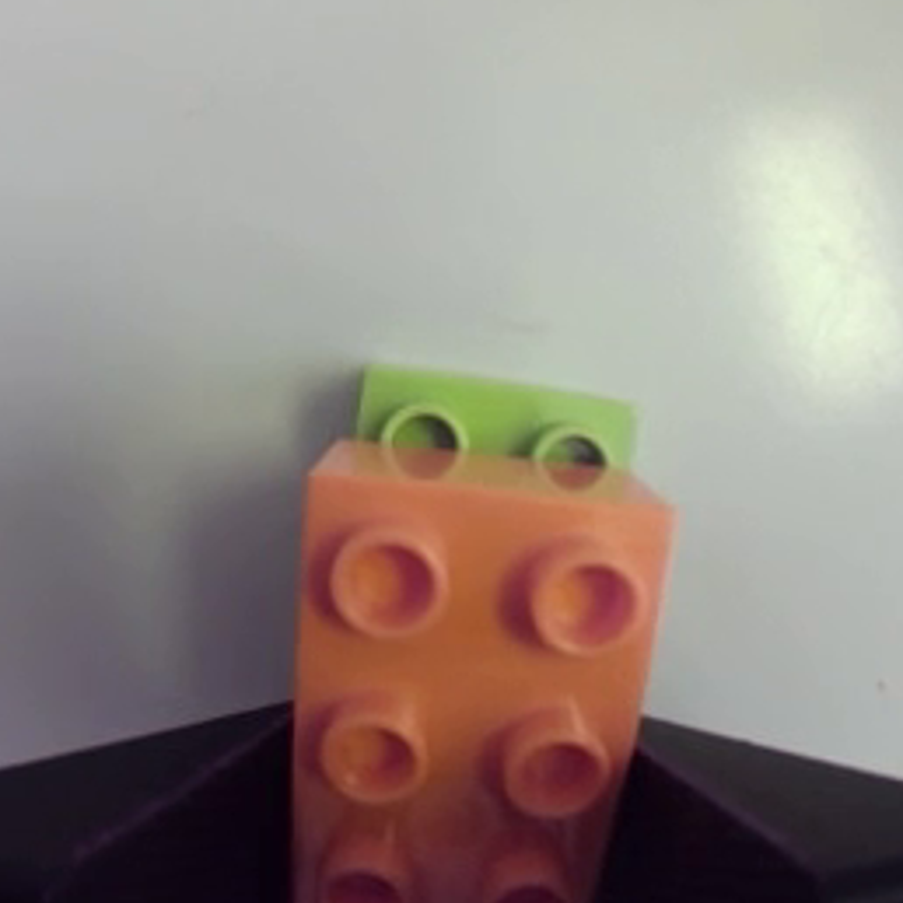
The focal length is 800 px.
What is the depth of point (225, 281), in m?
0.100
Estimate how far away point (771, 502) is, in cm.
10.7
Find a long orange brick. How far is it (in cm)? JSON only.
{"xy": [453, 740], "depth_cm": 7.2}
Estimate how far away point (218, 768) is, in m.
0.064
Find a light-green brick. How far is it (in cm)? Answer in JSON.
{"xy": [491, 425], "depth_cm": 8.8}
